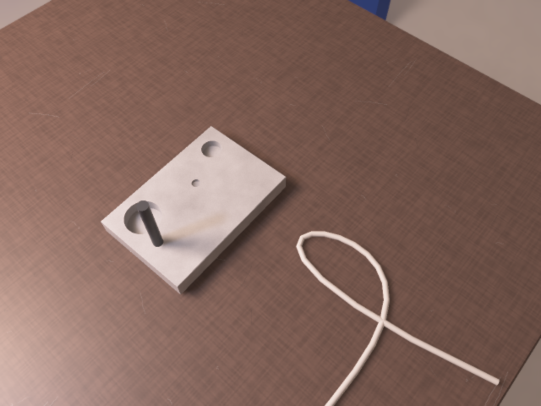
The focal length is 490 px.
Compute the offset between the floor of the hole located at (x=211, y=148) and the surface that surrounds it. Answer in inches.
0.4
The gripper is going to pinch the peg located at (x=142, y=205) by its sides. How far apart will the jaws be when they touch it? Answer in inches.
0.4
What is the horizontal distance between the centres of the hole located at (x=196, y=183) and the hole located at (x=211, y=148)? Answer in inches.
1.8
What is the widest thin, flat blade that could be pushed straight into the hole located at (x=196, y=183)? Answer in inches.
0.4
